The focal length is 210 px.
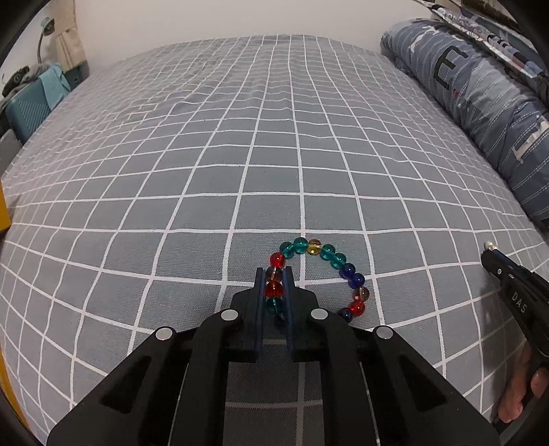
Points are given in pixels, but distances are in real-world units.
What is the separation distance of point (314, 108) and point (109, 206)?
310 mm

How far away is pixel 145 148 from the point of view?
0.22 meters

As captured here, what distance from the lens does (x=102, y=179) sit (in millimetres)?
181

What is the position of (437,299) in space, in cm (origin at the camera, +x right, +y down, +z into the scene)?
(12.1, 5.5, 11.3)

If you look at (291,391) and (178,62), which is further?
(178,62)

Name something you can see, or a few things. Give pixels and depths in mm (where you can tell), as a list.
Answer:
- coloured bead bracelet (339, 260)
- bed (206, 154): 203 mm

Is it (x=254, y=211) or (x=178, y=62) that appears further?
(x=178, y=62)

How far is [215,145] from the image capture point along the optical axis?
0.706 feet

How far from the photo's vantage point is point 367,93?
37.1 cm

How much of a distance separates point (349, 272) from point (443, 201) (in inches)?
6.35

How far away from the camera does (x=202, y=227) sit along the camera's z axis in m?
0.15

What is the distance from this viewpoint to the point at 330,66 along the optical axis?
0.45 meters

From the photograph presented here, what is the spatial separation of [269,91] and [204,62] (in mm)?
338

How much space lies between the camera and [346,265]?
0.421ft

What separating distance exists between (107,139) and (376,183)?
0.39 metres

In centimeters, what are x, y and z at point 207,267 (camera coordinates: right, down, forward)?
(-4.2, 2.7, 12.8)

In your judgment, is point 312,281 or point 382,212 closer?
point 312,281

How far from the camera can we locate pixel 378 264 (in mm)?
133
